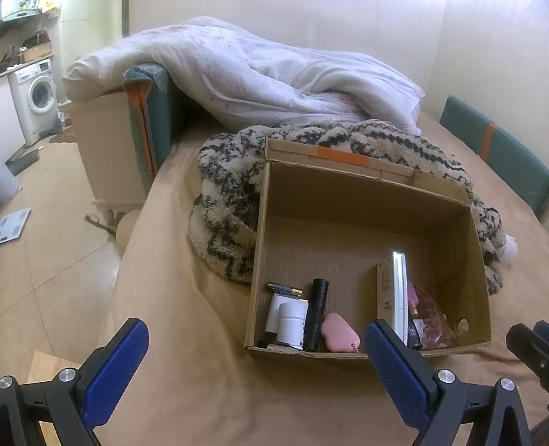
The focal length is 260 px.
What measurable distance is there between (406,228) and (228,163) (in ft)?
0.935

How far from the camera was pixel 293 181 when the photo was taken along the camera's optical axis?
286mm

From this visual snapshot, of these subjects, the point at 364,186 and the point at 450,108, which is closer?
the point at 364,186

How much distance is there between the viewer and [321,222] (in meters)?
0.354

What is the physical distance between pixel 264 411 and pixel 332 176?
254 mm

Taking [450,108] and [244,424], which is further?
[450,108]

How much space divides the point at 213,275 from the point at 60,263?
0.924m

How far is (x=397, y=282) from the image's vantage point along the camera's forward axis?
28.1 cm

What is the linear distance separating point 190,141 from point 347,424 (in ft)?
2.070

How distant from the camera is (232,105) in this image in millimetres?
529

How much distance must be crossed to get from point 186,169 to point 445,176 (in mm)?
553

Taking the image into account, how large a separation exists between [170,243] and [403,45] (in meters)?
1.889

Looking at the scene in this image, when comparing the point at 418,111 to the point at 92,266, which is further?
the point at 418,111

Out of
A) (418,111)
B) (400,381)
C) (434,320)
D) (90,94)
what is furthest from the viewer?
(418,111)

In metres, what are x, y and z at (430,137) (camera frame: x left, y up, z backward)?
(-0.729, 0.412, -1.007)

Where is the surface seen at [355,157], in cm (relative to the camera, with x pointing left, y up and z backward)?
(-14.7, 12.0, -44.4)

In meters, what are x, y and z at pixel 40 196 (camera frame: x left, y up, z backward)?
(1.380, 0.196, -1.062)

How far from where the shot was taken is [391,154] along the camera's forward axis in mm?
490

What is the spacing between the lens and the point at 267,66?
0.756 metres

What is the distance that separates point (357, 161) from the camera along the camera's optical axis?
0.445 metres

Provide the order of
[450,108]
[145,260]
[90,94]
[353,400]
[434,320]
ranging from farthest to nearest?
[450,108], [90,94], [145,260], [434,320], [353,400]

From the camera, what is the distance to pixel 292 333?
9.06 inches

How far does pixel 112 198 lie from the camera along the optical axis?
86.5 centimetres
